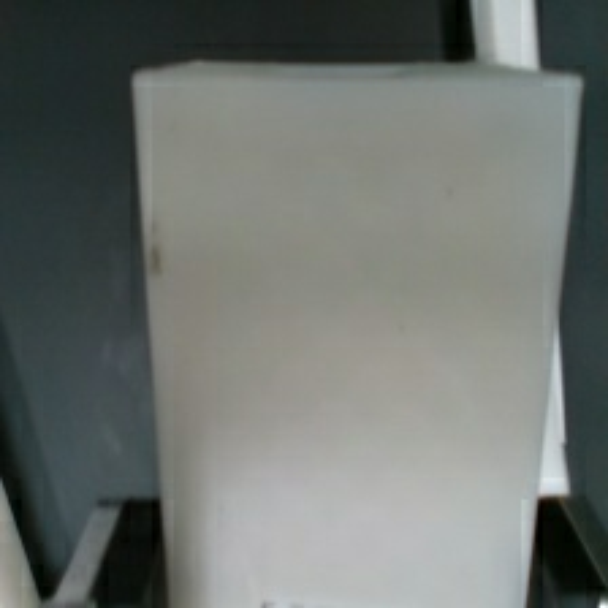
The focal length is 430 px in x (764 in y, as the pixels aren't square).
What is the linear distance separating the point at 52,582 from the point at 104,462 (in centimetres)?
7.3

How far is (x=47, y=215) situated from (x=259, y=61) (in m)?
0.146

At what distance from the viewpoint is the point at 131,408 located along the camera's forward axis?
296mm

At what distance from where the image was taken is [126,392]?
0.294m

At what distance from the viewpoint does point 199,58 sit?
0.257m

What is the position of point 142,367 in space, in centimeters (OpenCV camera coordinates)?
(-11.3, 2.6, 29.2)

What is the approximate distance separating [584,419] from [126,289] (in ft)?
1.031

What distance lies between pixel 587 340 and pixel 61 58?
348mm

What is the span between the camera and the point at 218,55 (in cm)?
25.6

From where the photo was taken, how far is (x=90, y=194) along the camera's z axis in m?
0.271

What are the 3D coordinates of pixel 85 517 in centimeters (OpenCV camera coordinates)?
(-16.1, 8.8, 31.1)

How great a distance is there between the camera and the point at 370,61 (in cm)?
25.6

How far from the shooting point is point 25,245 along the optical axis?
27.7cm

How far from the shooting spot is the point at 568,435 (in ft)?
0.978

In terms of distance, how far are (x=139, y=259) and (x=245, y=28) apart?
0.107 m

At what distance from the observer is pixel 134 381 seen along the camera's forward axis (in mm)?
293

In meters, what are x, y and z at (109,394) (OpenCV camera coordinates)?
(-0.136, 0.037, 0.295)

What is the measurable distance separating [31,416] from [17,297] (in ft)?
0.159
